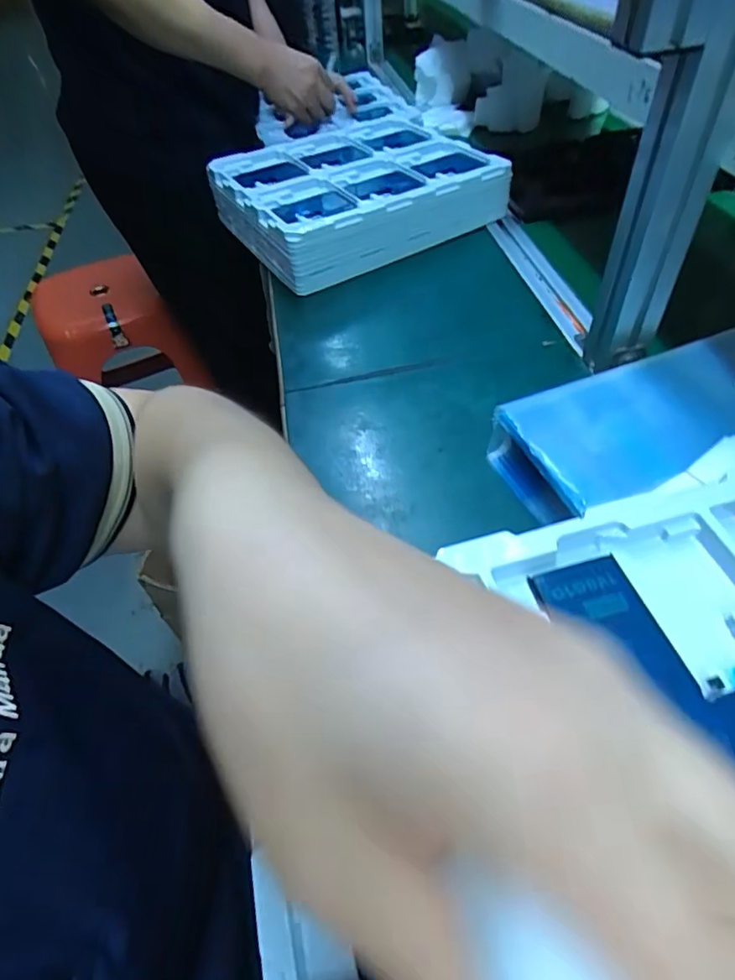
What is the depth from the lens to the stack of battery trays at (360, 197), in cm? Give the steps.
Edges: (252, 254), (502, 157)
Actual span across the line of sight ≈ 38.1 cm
Apparent span = √((502 − 252)² + (254 − 157)²) = 268 px
Focal length ≈ 540 px
Distance from the camera = focal length × actual span ÷ apparent span = 540 × 38.1 ÷ 268 = 76.8 cm
